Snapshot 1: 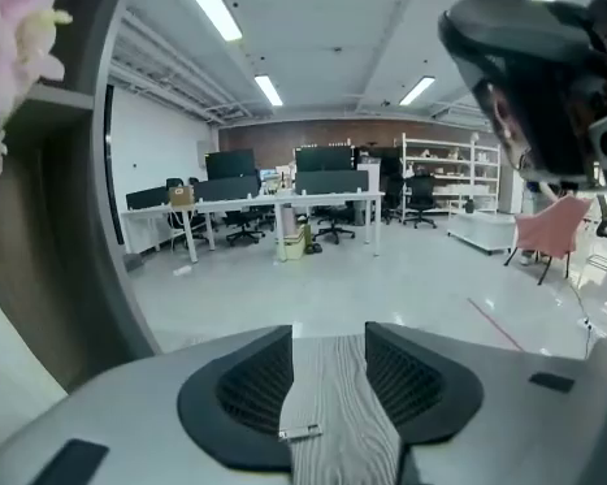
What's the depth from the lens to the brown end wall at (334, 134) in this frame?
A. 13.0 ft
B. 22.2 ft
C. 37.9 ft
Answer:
A. 13.0 ft
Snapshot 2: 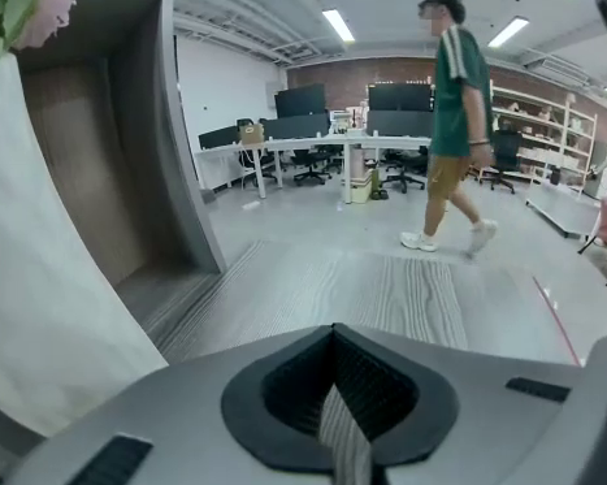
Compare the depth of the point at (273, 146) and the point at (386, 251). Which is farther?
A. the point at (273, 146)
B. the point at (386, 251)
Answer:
A. the point at (273, 146)
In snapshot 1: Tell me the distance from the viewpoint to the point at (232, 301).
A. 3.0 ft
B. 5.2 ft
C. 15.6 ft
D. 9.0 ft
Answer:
B. 5.2 ft
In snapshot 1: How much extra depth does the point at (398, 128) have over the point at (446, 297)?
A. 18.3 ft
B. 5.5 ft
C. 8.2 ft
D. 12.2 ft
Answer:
C. 8.2 ft
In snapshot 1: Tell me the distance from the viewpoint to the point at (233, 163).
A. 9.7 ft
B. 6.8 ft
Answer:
B. 6.8 ft
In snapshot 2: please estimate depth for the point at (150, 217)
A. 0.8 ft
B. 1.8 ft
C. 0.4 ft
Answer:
A. 0.8 ft
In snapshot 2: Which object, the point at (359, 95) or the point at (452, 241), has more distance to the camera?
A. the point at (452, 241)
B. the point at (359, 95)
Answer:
B. the point at (359, 95)
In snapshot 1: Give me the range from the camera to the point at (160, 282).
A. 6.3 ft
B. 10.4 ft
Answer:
A. 6.3 ft
